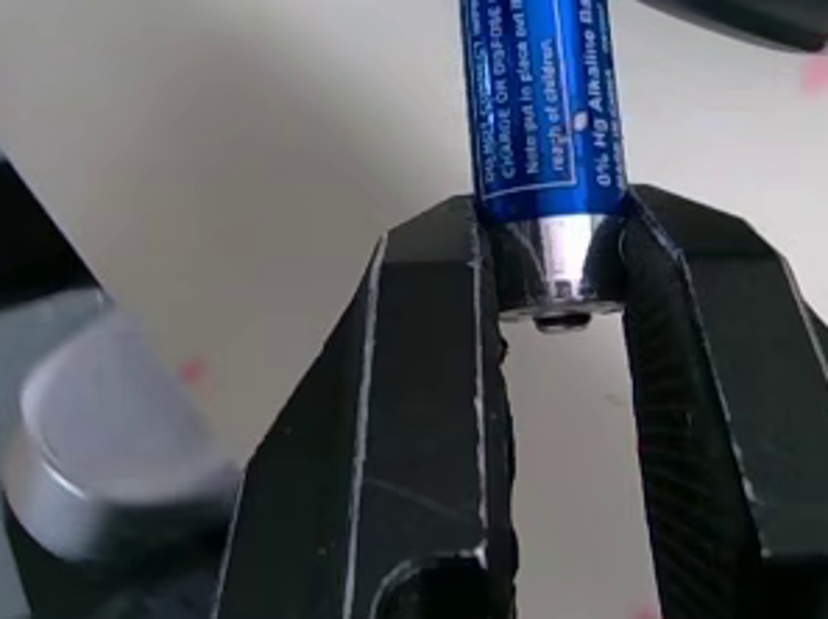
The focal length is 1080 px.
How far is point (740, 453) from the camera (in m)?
0.062
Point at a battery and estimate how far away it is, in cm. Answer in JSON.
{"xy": [533, 32], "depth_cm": 9.9}
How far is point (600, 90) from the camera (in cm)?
9.9
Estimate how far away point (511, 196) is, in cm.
9.6
